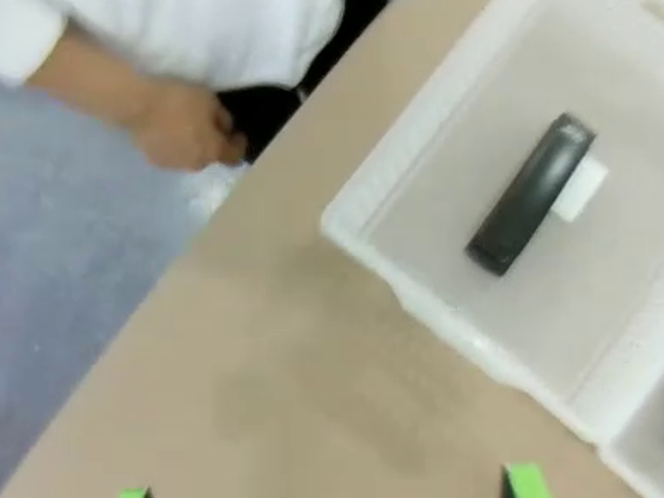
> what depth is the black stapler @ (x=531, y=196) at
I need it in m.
Roughly 0.381 m.
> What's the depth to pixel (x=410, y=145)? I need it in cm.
Roughly 40.9 cm.
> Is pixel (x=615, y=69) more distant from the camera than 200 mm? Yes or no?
Yes.
